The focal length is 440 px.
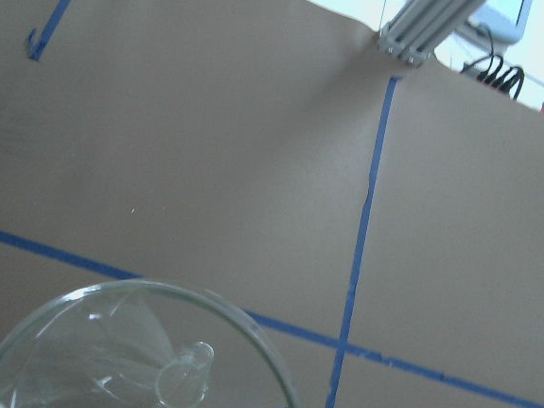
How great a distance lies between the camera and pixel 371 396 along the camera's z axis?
46.5cm

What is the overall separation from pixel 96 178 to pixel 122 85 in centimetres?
10.9

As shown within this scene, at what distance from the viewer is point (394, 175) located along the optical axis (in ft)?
1.79

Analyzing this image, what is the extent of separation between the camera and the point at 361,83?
56.9 centimetres

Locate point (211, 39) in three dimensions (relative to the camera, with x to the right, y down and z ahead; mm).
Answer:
(-72, -197, 522)

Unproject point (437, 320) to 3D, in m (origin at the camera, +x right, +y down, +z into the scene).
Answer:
(0.192, 0.135, 0.512)

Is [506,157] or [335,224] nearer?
[335,224]

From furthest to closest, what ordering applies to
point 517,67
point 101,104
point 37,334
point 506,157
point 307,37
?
point 517,67
point 506,157
point 307,37
point 101,104
point 37,334

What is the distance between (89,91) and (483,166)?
1.644 feet

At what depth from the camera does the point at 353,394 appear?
18.10 inches

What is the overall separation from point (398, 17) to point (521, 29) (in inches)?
15.75

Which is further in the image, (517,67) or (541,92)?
(541,92)

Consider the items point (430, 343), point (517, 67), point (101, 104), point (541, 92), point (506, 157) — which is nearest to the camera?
point (101, 104)

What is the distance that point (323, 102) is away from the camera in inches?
21.42

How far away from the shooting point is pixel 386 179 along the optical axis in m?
0.54

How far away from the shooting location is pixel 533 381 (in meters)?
0.53

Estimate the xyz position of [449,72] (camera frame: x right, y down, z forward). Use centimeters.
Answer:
(25.1, -18.6, 62.0)

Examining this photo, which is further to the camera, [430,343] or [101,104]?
[430,343]

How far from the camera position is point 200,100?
496 millimetres

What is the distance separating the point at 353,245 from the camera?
505mm

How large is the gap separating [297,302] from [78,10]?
1.309 feet

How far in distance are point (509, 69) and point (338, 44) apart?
0.31 m

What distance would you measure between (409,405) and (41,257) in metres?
0.40
